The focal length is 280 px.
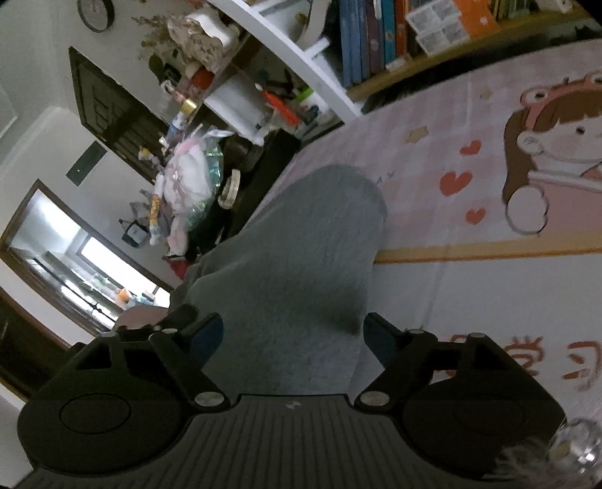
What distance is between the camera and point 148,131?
5.265ft

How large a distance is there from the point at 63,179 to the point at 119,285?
135.5 centimetres

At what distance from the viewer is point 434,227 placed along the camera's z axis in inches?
8.03

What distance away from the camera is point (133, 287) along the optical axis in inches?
108.56

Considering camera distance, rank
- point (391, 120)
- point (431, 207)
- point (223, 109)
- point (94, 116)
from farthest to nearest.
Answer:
1. point (94, 116)
2. point (223, 109)
3. point (391, 120)
4. point (431, 207)

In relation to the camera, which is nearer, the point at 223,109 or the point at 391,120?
the point at 391,120

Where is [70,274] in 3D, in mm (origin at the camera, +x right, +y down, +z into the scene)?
(-2458, 271, 2399)

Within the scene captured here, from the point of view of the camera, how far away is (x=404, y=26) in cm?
34.6

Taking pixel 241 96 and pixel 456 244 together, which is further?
pixel 241 96

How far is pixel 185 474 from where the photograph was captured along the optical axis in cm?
3.3

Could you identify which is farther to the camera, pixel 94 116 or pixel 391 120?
pixel 94 116

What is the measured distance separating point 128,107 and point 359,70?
162.5 cm

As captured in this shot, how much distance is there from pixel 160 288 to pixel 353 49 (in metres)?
2.679

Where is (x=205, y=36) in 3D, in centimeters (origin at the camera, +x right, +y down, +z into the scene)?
(-18.5, -45.7, 45.1)

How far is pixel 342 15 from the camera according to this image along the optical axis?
0.393 meters

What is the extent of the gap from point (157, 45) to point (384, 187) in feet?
2.901

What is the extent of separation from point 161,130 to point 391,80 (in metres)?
1.550

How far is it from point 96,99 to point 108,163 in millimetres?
805

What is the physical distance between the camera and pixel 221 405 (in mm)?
54

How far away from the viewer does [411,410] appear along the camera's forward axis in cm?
4.9

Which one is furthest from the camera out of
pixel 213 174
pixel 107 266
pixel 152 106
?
pixel 107 266

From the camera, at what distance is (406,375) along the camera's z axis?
6.4cm

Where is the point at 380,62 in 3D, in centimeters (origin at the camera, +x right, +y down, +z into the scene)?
(17.3, -36.8, 44.0)
